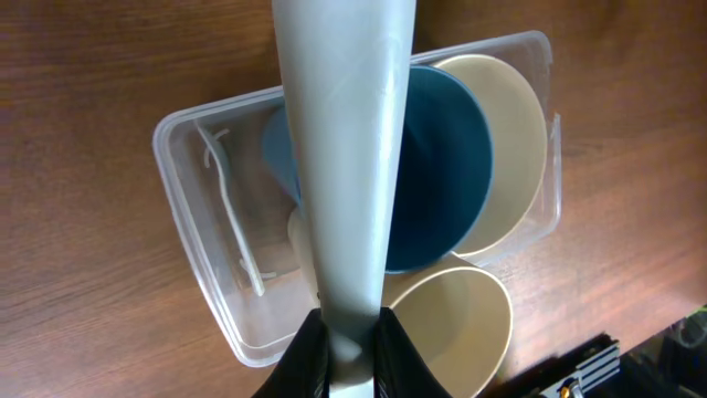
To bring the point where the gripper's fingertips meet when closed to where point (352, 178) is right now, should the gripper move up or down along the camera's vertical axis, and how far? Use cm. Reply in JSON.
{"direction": "up", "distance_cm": 3.8}

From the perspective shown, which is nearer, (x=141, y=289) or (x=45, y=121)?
(x=45, y=121)

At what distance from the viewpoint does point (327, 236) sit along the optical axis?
72 millimetres

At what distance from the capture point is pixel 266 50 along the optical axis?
311 mm

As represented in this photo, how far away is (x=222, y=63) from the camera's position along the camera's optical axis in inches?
11.82

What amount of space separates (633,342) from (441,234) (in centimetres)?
67.9

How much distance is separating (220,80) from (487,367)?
0.950 feet

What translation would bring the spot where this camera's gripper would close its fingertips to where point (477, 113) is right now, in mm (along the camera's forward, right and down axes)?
(68, 57, -73)

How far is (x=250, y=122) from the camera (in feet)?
1.03

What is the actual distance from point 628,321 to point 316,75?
30.13 inches

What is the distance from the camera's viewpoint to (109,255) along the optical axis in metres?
0.29

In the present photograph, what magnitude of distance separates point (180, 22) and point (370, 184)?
29.3cm

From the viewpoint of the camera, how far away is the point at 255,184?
0.33m

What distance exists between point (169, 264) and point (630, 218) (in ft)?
2.11

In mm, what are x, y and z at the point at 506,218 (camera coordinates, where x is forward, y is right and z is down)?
(334, 142, 17)

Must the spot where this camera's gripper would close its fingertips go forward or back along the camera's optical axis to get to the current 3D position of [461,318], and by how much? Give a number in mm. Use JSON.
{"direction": "forward", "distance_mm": 127}

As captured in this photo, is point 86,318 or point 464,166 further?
point 86,318

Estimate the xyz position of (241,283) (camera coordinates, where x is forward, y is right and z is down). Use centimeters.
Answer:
(34.1, -10.8, 8.0)

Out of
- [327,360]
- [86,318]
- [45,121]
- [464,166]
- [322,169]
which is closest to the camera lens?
[322,169]

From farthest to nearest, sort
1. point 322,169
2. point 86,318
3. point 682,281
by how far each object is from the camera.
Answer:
1. point 682,281
2. point 86,318
3. point 322,169

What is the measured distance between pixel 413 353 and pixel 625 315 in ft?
2.36

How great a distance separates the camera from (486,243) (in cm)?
32.3

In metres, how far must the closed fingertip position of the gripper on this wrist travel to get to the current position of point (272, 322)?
0.29

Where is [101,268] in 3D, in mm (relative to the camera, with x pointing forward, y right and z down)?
(294, -210, 56)

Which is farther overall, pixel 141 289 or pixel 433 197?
pixel 141 289

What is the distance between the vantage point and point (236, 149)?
12.42 inches

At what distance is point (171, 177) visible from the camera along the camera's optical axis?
21.8 centimetres
